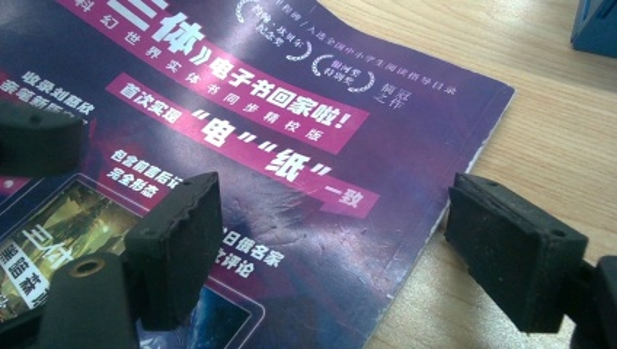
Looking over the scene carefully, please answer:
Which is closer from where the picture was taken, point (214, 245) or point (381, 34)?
point (214, 245)

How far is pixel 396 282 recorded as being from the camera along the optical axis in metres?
0.090

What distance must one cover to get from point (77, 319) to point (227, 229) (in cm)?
5.8

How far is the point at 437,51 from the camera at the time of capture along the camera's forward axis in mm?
149

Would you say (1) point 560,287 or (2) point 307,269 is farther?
(2) point 307,269

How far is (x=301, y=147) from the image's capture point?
117 millimetres

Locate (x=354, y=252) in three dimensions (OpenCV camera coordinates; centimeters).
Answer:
(1.4, 2.4, 9.6)

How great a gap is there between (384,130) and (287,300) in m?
0.068

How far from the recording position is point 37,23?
12.8 cm

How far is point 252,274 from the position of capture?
0.095 m

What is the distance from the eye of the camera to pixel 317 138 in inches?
4.65

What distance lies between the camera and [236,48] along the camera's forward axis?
0.145m

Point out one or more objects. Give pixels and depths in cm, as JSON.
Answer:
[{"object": "magazine", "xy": [291, 153], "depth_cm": 11.6}]

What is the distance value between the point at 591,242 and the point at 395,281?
64mm

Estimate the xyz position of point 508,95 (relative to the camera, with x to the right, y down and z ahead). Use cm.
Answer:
(7.7, -3.0, 12.0)

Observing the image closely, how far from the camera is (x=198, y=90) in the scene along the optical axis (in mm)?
135

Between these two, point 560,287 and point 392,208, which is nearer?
point 560,287

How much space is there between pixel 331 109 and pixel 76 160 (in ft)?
0.293
